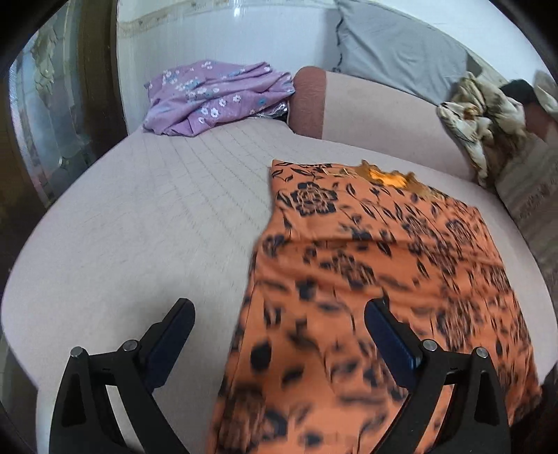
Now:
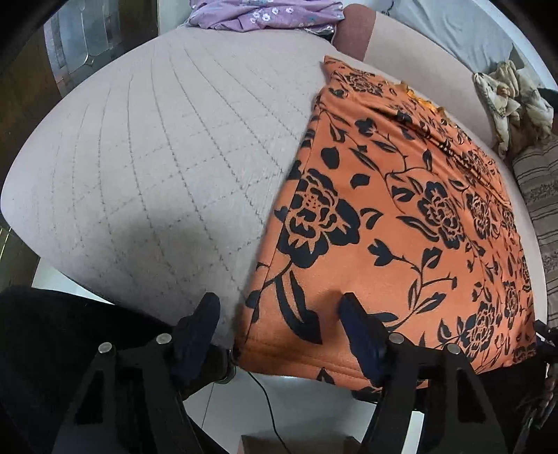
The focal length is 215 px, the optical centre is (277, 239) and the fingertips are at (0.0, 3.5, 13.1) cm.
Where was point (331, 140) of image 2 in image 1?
[264, 330]
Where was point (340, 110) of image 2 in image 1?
[277, 273]
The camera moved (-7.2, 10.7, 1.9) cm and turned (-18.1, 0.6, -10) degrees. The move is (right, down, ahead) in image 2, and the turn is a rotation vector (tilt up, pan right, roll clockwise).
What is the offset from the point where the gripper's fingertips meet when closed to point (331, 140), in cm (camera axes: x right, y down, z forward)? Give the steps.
Match in image 1: (264, 330)
Lens distortion: too large to triangulate
Estimated depth ≈ 17.6 cm
Right of the camera ≈ 4.9 cm
Down from the camera ≈ -8.9 cm
From the fingertips = (right, down, depth) − fingertips = (4.9, -8.9, 17.6) − (0.0, 3.5, 13.1) = (4.9, -12.4, 4.5) cm
Between the fingers? no
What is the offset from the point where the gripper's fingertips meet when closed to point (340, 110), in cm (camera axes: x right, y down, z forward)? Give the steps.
Match in image 1: (277, 273)
Lens distortion: too large to triangulate
Estimated depth ≈ 19.9 cm
Right of the camera ≈ 6.9 cm
Down from the camera ≈ -14.2 cm
From the fingertips = (right, down, depth) − fingertips = (6.9, -14.2, 19.9) − (0.0, 3.5, 13.1) = (6.9, -17.7, 6.8) cm
Between the fingers? no
